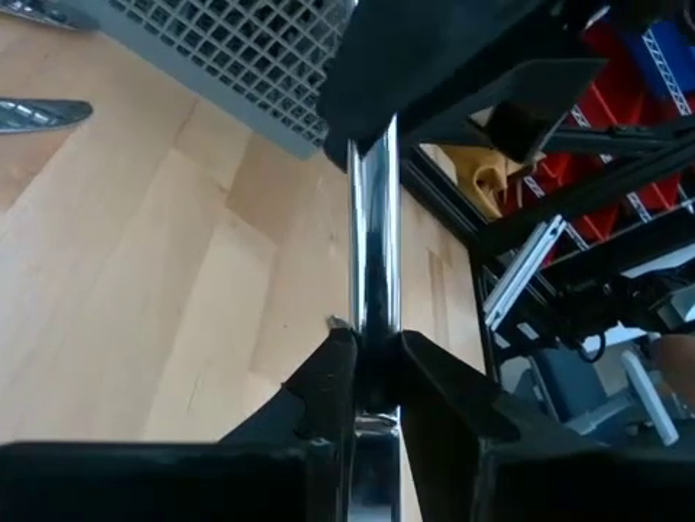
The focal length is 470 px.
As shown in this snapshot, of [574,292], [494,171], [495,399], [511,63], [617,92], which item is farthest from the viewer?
[617,92]

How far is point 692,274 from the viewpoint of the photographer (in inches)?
26.49

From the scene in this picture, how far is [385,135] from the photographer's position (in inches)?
4.10

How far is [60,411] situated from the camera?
177mm

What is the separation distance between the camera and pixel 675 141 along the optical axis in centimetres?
47.5

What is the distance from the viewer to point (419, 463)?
3.20 inches

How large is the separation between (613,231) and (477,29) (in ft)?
8.93

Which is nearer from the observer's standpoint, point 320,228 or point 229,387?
point 229,387

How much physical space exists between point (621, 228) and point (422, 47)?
2729 mm

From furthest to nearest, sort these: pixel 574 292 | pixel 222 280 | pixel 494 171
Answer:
pixel 494 171 > pixel 574 292 > pixel 222 280

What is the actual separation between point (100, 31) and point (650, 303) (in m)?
0.69

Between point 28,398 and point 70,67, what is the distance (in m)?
0.18

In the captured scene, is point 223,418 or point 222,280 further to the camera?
point 222,280

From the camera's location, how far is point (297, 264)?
33.0 cm

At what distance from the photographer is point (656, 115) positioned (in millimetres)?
2085

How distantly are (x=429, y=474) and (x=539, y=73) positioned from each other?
10.5cm

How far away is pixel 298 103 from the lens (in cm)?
34.7

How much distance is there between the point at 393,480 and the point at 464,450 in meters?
0.04

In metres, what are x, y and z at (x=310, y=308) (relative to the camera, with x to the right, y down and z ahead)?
(-0.026, 0.032, 0.321)

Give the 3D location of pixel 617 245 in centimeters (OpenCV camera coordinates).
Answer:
(133.9, -7.5, 240.4)

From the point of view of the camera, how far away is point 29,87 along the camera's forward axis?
22.9 centimetres

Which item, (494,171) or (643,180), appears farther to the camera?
(494,171)

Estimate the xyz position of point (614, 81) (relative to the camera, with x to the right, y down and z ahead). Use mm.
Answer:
(1122, -754, 2039)
